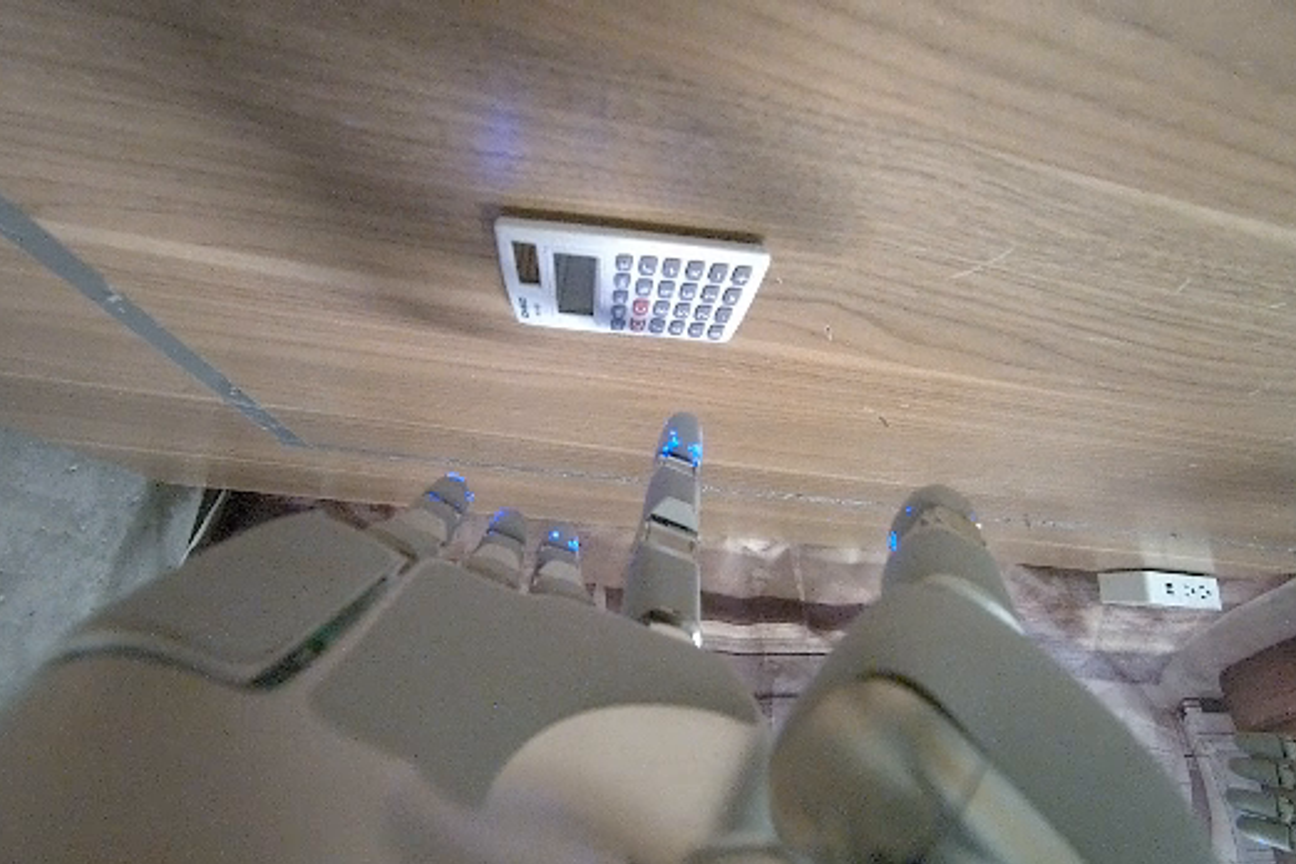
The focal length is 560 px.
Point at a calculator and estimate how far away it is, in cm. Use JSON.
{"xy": [609, 281], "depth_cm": 17.8}
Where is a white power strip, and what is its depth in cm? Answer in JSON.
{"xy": [1128, 587], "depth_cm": 83.0}
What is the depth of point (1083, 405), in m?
0.275
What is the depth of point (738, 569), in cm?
73.2
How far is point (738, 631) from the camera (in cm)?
70.0
